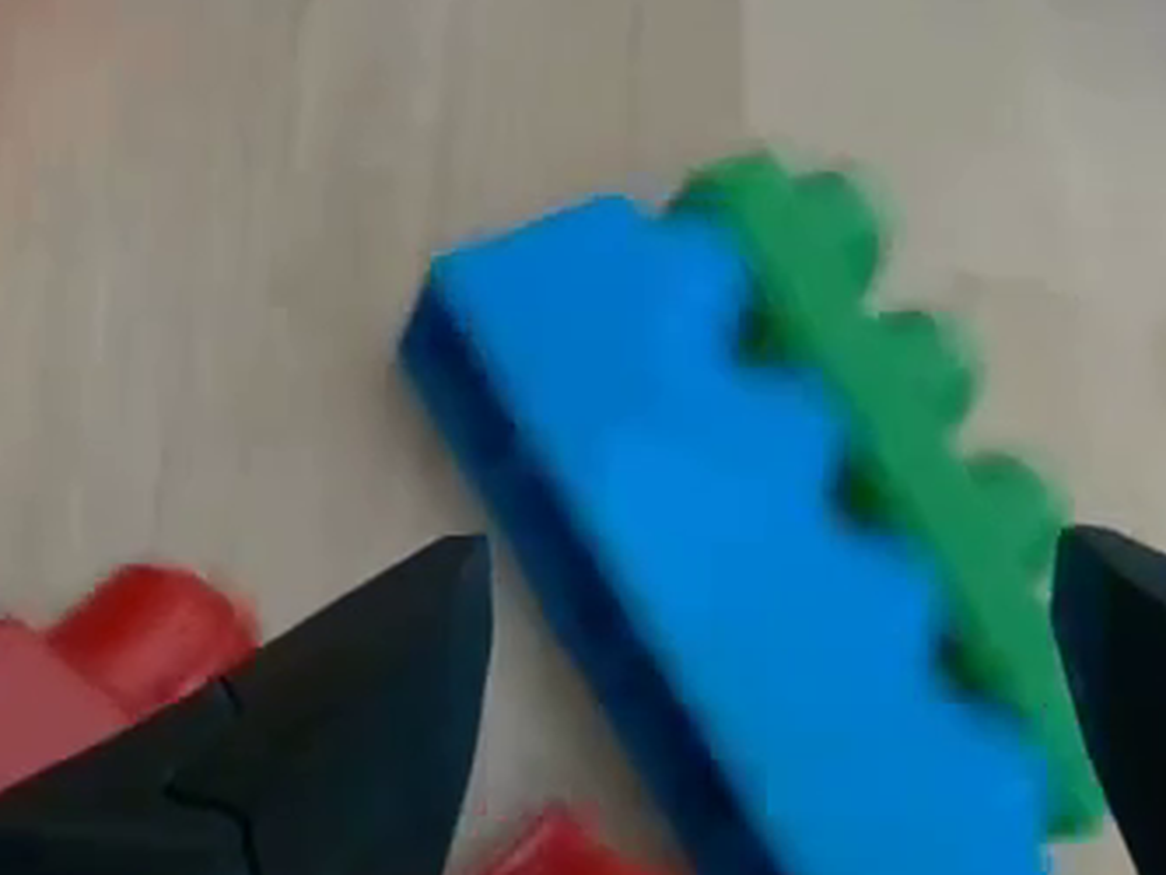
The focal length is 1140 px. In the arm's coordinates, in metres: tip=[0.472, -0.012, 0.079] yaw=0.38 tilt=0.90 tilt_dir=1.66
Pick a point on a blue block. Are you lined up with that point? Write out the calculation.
Blue block: at (726, 628)
Going straight down, the gripper lands at: (554, 745)
Offset right in the image: about 0.017 m
Offset up in the image: about 0.013 m
Image right, in the arm's axes = (cos(yaw), sin(yaw)) = (cos(0.38), sin(0.38)) = (0.929, 0.371)
Image up, in the arm's axes = (-sin(yaw), cos(yaw)) = (-0.371, 0.929)
Move = offset right * image right + offset up * image up = 0.017 * (0.929, 0.371) + 0.013 * (-0.371, 0.929) = (0.011, 0.018) m
Goal = tip + move = (0.472, -0.012) + (0.011, 0.018) = (0.483, 0.006) m
Distance to move = sqrt(0.011^2 + 0.018^2) = 0.021 m
Lined up (within 0.02 m)? 0.021 >= 0.02, so no
